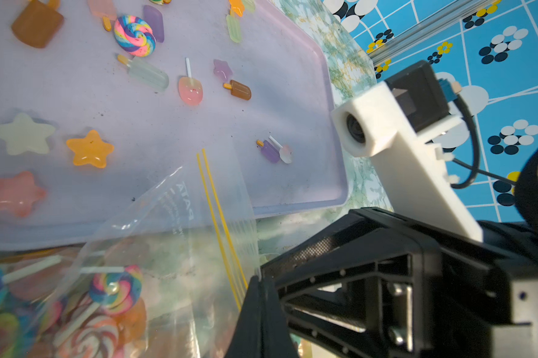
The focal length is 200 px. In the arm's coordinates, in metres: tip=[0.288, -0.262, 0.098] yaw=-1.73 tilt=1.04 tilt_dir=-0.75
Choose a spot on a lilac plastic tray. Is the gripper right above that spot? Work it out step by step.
Lilac plastic tray: pixel (67, 82)
Spot straight below the gripper: (178, 270)
Gap right in the picture ≈ -0.088 m
Gap up in the picture ≈ 0.107 m
Picture right, in the arm's axes = (cos(yaw), sin(yaw)) = (cos(-1.73), sin(-1.73)) = (-0.159, -0.987)
Picture up, in the arm's axes = (-sin(yaw), cos(yaw)) = (0.987, -0.159)
Move = gap right * picture right + gap up * picture up = -0.088 * (-0.159, -0.987) + 0.107 * (0.987, -0.159) = (0.120, 0.070) m
New position = tip + move = (0.288, -0.262) + (0.120, 0.070) = (0.408, -0.192) m
Length of the move = sqrt(0.120^2 + 0.070^2) = 0.139 m
Lined up (within 0.02 m)? 0.139 >= 0.02, so no
